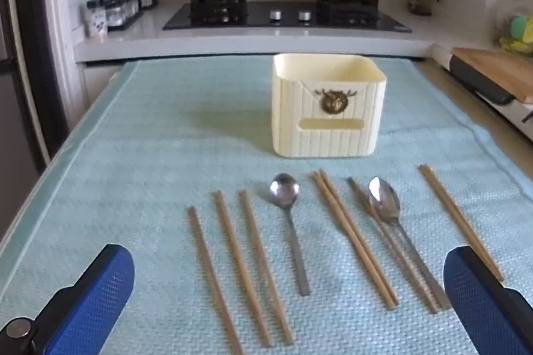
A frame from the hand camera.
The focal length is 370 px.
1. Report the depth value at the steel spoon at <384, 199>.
about 45.2 centimeters
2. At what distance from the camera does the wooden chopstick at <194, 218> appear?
about 43.7 centimeters
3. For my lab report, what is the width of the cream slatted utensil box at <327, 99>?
about 15.9 centimeters
